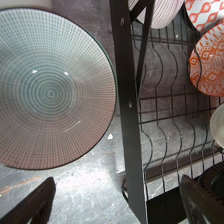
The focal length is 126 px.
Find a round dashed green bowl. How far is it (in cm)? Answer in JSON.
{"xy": [27, 87], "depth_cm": 12.9}
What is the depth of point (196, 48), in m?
0.25
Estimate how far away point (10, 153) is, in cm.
9.5
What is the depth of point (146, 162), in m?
0.24
